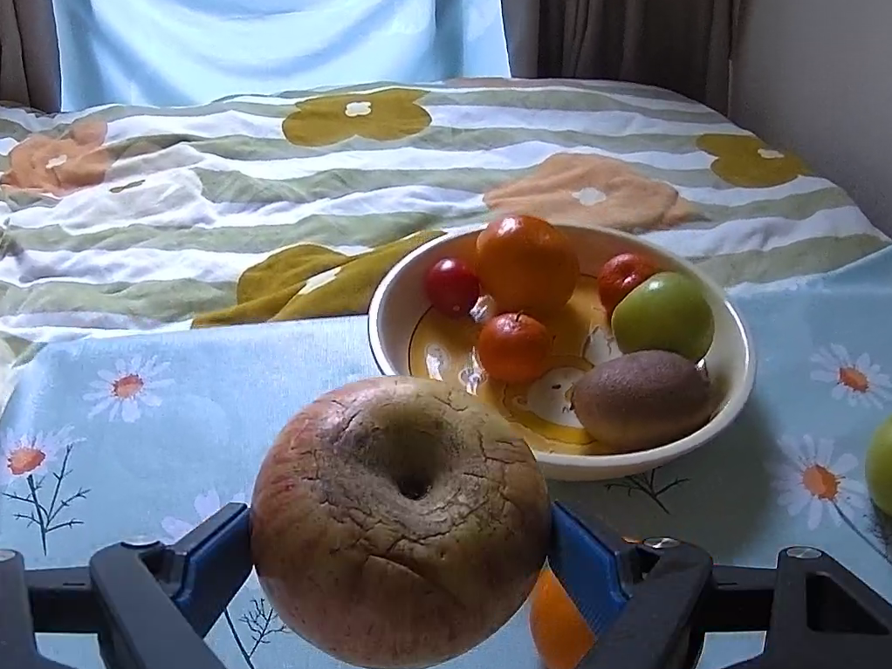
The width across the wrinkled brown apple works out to 6.1 cm.
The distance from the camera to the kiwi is 27.3 cm.
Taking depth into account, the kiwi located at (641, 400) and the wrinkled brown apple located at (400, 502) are 18.2 cm apart.
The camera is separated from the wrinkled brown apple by 12.6 cm.
